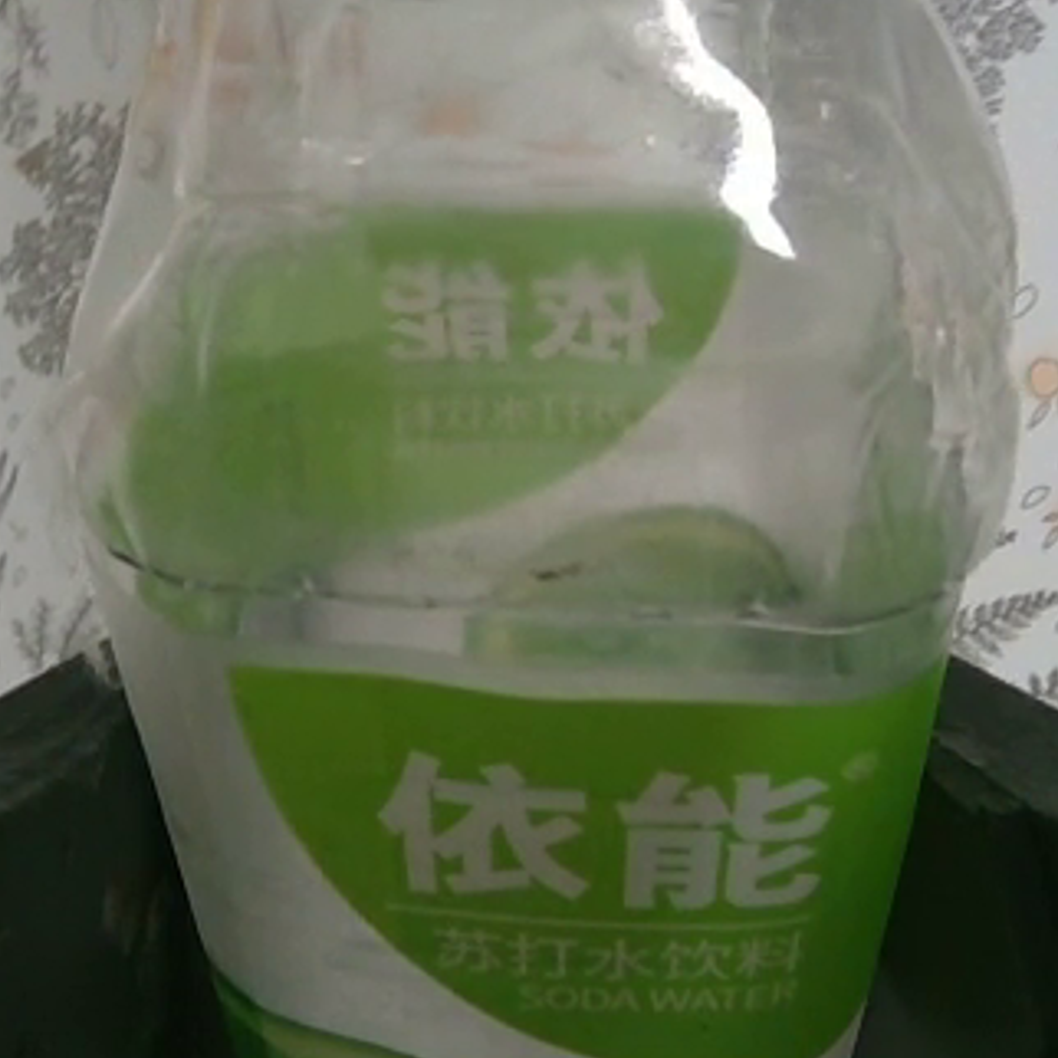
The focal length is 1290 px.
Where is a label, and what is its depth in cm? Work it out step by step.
Position in the image: (645, 882)
Edge pixels: (326, 875), (895, 875)
Size in pixels = 895 - 326 = 569 px
Actual size: about 3.6 cm
Depth = focal length * actual size / size in pixels = 1290 * 3.6 / 569 = 8.2 cm
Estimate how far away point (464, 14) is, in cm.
32.7
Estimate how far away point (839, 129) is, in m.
0.30
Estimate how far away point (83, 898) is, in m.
0.08
